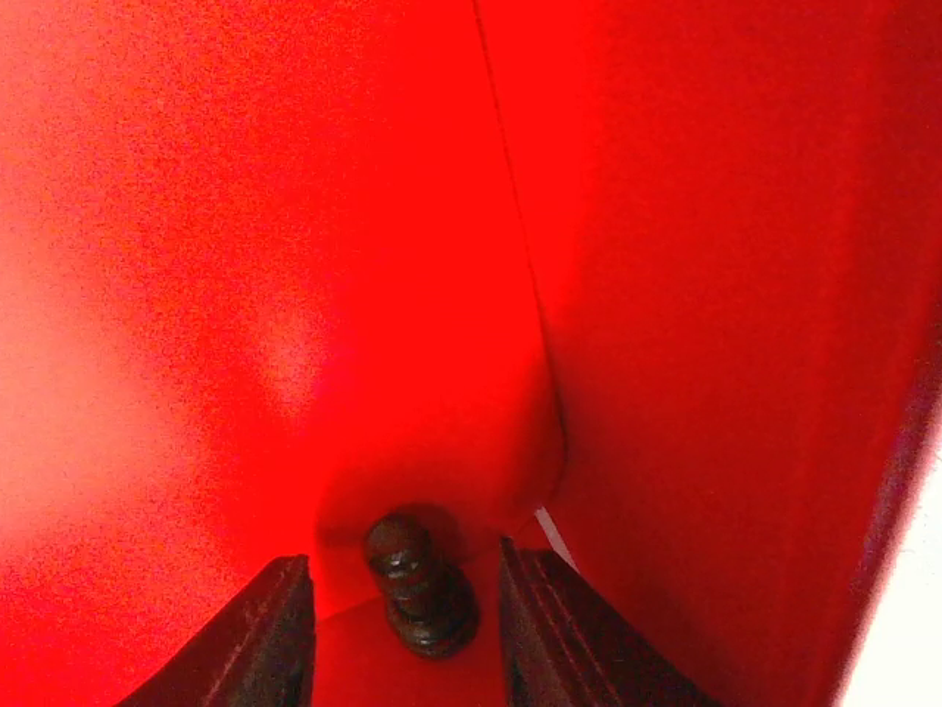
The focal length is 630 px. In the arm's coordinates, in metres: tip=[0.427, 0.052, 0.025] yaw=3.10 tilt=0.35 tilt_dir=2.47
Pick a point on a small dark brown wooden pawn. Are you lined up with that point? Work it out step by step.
Small dark brown wooden pawn: at (424, 585)
Spot straight below the gripper: (412, 561)
Error right in the picture: about 0.001 m
Error up in the picture: about -0.005 m
Picture right, in the arm's axes = (cos(yaw), sin(yaw)) = (cos(3.10), sin(3.10)) = (-0.999, 0.042)
Picture up, in the arm's axes = (-sin(yaw), cos(yaw)) = (-0.042, -0.999)
Move = error right * picture right + error up * picture up = 0.001 * (-0.999, 0.042) + (-0.005) * (-0.042, -0.999) = (-0.001, 0.005) m
Goal = tip + move = (0.427, 0.052) + (-0.001, 0.005) = (0.426, 0.057) m
Length of the move = sqrt((-0.001)^2 + 0.005^2) = 0.005 m
Lined up (within 0.02 m)? 0.005 < 0.02, so yes
